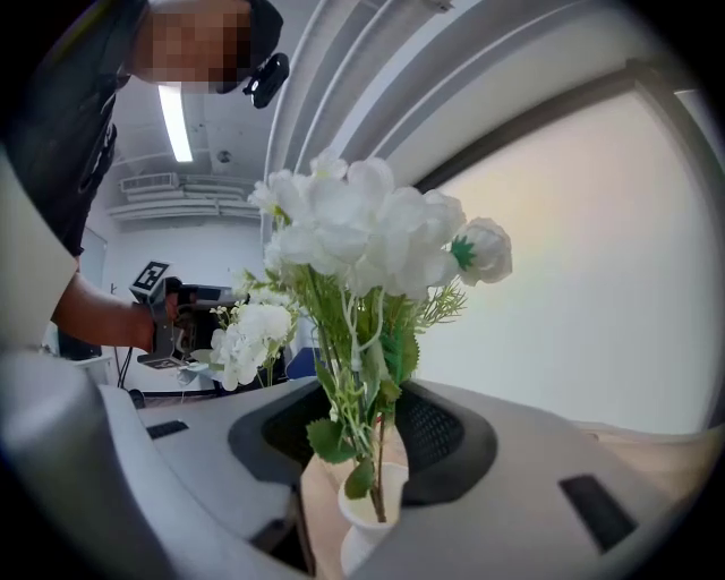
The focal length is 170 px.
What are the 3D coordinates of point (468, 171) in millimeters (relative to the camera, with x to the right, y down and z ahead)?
(524, -586, 670)

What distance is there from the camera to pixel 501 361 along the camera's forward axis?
0.60 m

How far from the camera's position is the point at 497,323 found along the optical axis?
0.62 meters

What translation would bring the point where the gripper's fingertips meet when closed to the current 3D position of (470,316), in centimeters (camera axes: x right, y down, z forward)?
(52.5, 7.8, 63.3)

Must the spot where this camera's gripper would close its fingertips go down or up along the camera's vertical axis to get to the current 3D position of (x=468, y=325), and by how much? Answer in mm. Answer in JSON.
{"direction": "down", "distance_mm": 124}

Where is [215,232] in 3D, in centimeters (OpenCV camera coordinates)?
(-222.9, -86.0, 204.9)

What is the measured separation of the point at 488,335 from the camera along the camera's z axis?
0.66m

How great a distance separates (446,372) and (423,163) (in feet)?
3.63

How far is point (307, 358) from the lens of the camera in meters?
1.16

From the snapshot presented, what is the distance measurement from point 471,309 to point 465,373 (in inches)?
13.08

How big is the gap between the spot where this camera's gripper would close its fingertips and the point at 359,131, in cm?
106.1

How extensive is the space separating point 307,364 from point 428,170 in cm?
142.4

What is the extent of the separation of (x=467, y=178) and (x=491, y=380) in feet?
3.20

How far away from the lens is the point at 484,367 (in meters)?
0.66

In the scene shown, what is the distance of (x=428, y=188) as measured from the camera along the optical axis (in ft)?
2.77

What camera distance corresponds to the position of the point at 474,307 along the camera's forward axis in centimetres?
72.3

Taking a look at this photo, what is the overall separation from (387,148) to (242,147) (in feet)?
6.20

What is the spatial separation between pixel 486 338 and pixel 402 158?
3.022ft

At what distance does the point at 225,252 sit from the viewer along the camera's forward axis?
83.18 inches

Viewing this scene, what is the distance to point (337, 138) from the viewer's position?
733 millimetres

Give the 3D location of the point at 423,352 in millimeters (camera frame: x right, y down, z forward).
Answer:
(375, 396, 999)
